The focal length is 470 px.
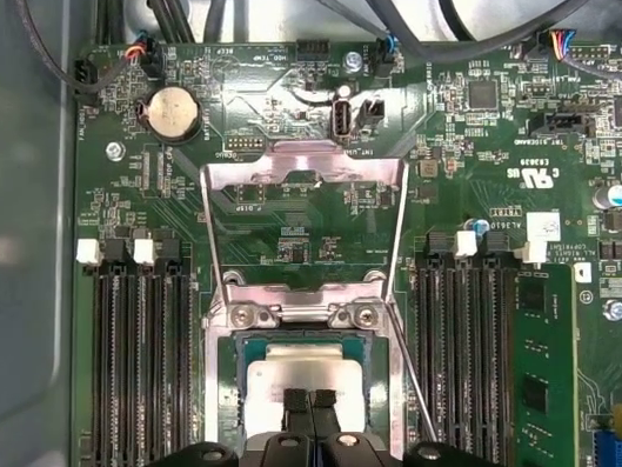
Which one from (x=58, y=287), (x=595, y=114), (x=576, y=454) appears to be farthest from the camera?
(x=595, y=114)

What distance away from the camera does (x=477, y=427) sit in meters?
0.179

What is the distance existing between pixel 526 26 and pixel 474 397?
0.468ft

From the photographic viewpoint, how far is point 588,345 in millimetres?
185

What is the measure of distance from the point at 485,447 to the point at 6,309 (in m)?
0.174

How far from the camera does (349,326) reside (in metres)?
0.177

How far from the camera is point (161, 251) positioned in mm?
164

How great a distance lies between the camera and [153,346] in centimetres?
17.5

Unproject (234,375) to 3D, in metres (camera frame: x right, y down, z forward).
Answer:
(-0.029, 0.054, 0.176)

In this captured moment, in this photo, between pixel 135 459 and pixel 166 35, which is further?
pixel 166 35

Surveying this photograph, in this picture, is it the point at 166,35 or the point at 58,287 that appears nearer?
the point at 58,287

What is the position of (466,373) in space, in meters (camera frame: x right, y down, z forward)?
(0.059, 0.053, 0.180)

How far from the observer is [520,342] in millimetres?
173

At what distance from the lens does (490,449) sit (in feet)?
0.586

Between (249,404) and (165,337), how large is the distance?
0.134 feet

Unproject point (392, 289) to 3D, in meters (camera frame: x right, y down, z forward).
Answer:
(0.031, 0.022, 0.182)

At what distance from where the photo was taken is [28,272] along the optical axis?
0.497ft

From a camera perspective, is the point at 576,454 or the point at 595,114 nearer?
the point at 576,454

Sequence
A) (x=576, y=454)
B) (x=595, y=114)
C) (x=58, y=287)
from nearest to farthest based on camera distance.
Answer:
(x=576, y=454) < (x=58, y=287) < (x=595, y=114)

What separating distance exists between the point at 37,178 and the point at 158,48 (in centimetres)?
6.6

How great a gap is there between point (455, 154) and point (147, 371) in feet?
0.479

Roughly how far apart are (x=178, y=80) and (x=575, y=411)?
0.597ft

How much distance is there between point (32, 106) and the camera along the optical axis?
0.153 m
